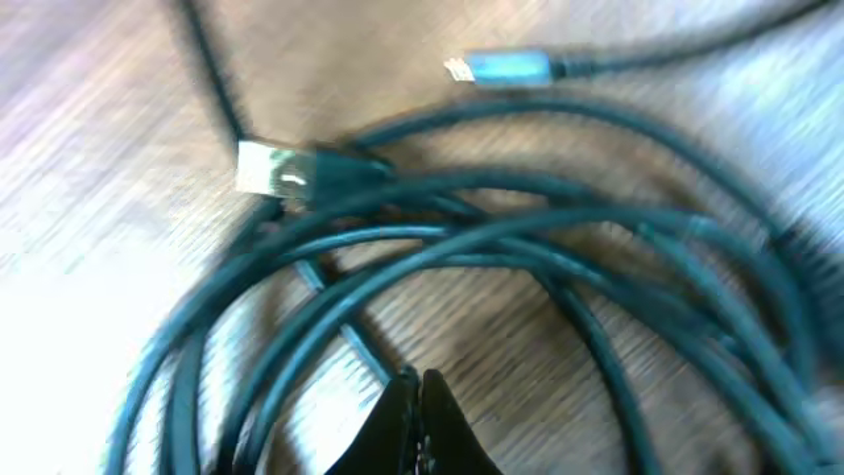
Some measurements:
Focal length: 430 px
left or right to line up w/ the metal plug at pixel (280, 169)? left
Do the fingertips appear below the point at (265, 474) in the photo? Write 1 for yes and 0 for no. 0
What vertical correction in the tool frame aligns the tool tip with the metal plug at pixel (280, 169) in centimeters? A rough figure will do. 4 cm up
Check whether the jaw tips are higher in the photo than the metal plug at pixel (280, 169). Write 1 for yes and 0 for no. 0
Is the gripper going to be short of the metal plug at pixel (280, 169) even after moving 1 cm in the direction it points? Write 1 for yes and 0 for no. 1
